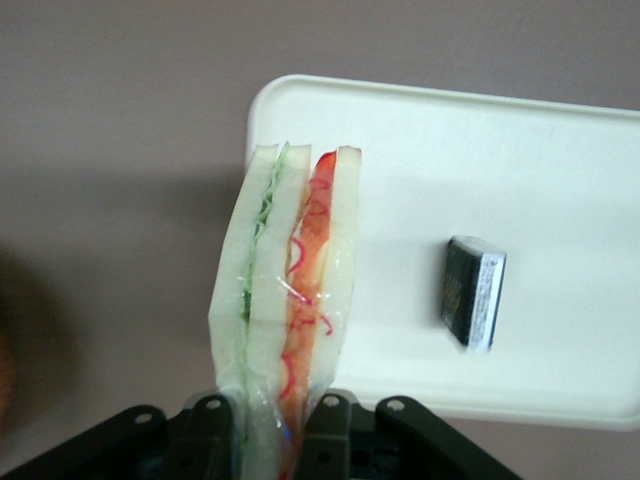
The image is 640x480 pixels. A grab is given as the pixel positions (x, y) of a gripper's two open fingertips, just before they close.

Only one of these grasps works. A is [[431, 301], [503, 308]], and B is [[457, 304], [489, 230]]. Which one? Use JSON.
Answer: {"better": "A", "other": "finger_hits_object"}

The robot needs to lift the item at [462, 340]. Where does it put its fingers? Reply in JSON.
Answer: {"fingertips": [[445, 342], [502, 241]]}

